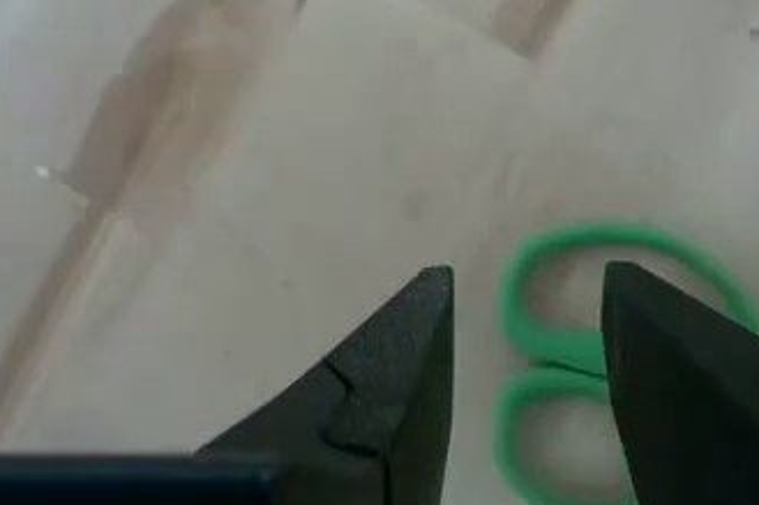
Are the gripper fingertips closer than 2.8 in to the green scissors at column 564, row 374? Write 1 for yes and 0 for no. 1
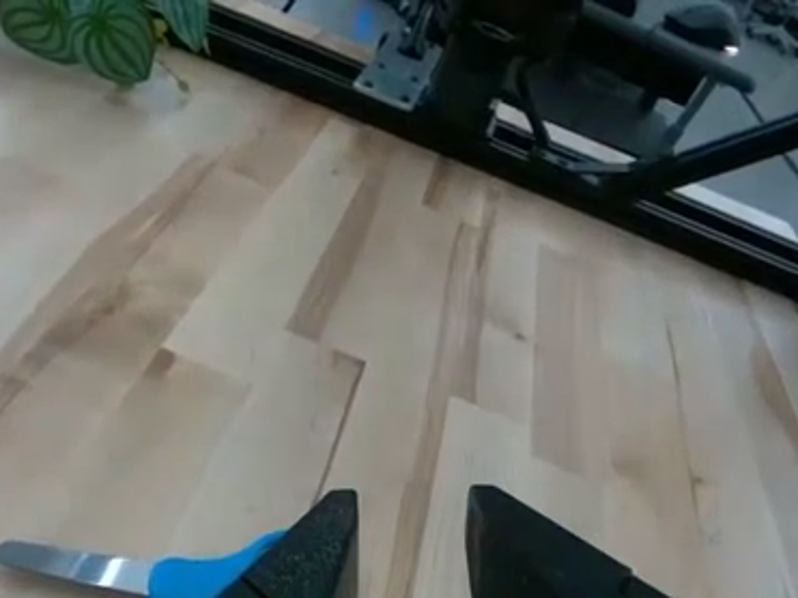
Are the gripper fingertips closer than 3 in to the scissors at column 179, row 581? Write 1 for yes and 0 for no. 0
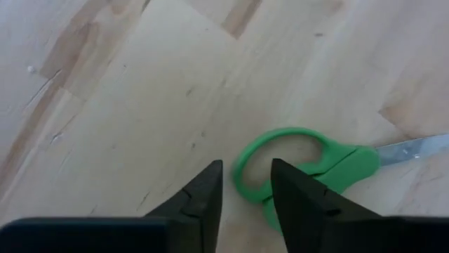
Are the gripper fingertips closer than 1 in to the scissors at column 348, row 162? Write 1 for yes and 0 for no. 0
